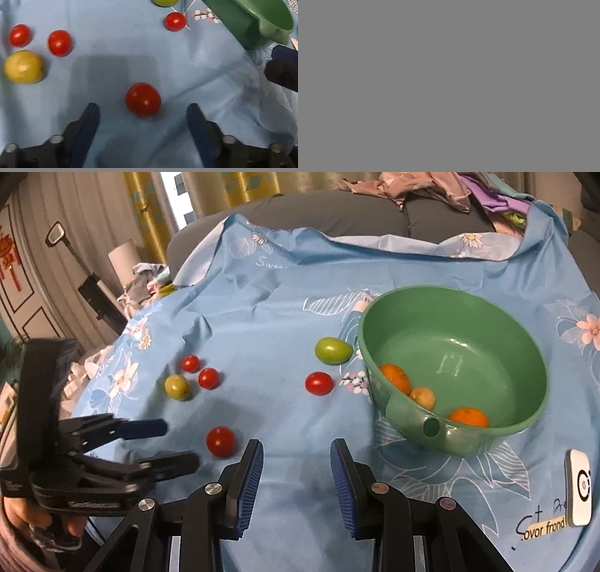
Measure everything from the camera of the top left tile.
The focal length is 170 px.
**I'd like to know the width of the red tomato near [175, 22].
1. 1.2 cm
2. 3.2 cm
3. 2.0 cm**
2

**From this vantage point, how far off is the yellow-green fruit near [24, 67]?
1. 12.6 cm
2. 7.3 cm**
1

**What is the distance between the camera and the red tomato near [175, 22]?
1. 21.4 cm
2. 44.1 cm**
1

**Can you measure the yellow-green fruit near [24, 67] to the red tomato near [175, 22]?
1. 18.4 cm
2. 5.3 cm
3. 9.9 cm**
1

